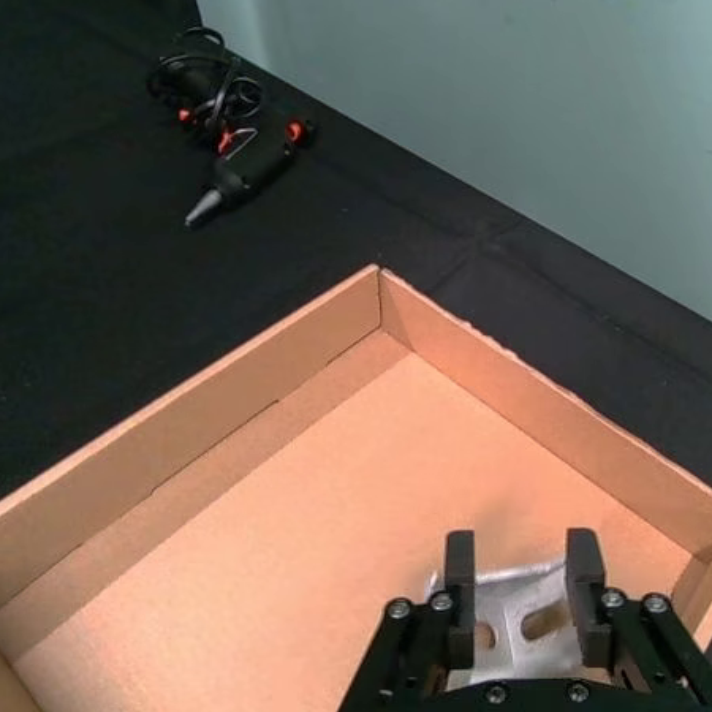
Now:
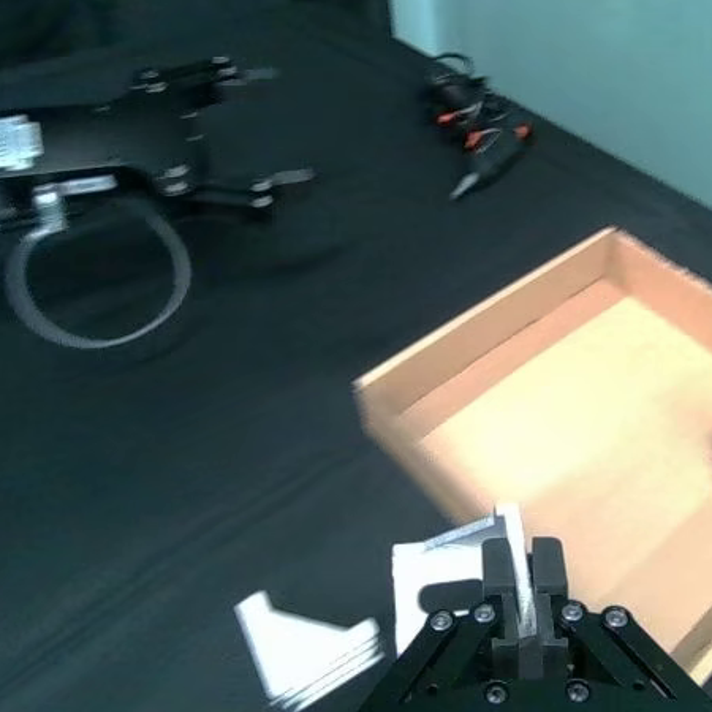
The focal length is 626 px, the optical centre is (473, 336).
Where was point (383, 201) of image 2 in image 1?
[87, 233]
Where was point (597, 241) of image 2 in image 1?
[352, 286]
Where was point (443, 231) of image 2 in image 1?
[167, 273]
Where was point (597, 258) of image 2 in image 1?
[364, 305]
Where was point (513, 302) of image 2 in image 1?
[217, 389]
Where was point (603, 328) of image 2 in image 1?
[371, 405]
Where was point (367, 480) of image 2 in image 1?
out of view
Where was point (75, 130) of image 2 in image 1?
out of view
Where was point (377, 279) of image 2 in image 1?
[48, 353]
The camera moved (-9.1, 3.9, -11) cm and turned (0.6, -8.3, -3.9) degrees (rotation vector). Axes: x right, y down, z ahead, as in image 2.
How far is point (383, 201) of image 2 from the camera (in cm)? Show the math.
Match in image 1: (87, 233)
Lens distortion: small
Without the rotation = (87, 233) rotated by (-0.6, 8.3, 3.9) degrees = (210, 226)
Parallax in x = 210 - 383 = -173 px
Pixels from centre = 210 - 473 = -263 px
Depth = (focal length · move right - pixels from centre · move ahead) / parallax = (626 · (-9.1) - (-263) · (-11)) / (-173) = (-5696.6 - 2893) / (-173) = -8589.6 / (-173) = 49.7 cm
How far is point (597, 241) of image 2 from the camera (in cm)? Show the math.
Match in image 1: (352, 286)
Lens distortion: small
Without the rotation = (352, 286) rotated by (-0.6, 8.3, 3.9) degrees = (448, 288)
Parallax in x = 448 - 597 = -149 px
Pixels from centre = 448 - 473 = -25 px
Depth = (focal length · move right - pixels from centre · move ahead) / parallax = (626 · (-9.1) - (-25) · (-11)) / (-149) = (-5696.6 - 275) / (-149) = -5971.6 / (-149) = 40.1 cm
